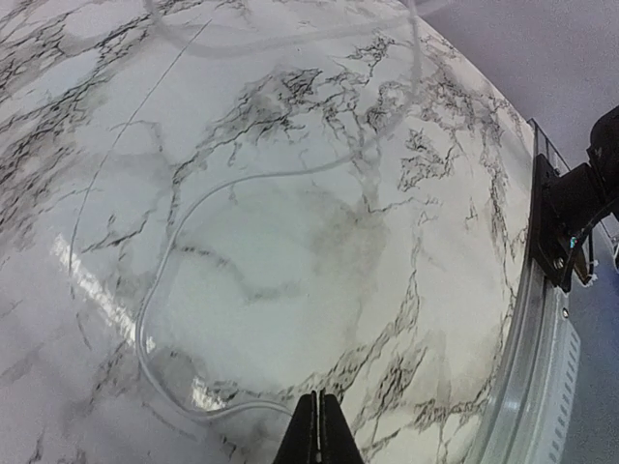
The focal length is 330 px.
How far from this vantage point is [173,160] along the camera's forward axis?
0.133m

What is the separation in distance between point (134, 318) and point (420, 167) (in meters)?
0.187

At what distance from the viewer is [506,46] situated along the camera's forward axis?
37.6cm

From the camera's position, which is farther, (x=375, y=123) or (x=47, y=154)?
(x=375, y=123)

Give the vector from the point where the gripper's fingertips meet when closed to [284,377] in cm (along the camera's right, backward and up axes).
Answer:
(-1.3, -2.5, 0.0)

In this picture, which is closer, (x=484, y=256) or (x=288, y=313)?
(x=288, y=313)

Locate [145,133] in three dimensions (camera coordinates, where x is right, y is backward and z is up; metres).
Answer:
(-0.079, -0.132, 0.049)

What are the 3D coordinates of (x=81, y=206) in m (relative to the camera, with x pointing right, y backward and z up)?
(-0.094, -0.108, 0.013)

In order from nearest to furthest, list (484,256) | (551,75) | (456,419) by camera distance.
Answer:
1. (456,419)
2. (484,256)
3. (551,75)

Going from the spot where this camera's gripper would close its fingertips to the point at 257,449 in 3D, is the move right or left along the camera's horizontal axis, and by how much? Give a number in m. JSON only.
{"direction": "left", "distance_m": 0.022}

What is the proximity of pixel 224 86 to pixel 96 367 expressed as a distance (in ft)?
0.496

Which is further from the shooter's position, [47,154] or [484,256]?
[484,256]

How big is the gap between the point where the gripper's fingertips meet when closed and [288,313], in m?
0.045

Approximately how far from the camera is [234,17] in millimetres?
195

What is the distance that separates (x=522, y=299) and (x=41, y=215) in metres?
0.291

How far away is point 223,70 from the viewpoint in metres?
0.169

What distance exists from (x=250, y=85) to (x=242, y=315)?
5.08 inches

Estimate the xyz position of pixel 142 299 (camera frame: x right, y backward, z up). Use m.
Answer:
(-0.063, -0.107, -0.022)

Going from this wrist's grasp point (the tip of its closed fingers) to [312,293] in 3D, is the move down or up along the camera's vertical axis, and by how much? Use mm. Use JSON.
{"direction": "up", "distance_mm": 30}

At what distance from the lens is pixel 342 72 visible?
8.52 inches

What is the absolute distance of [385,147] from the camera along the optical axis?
20.0 cm

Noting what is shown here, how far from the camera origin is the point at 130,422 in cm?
8.7

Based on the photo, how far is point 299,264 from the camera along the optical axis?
141 millimetres

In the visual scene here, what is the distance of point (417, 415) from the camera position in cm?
13.4

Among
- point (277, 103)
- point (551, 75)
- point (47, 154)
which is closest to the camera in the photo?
point (47, 154)

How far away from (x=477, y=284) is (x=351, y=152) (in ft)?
0.371

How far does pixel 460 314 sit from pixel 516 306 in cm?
6.8
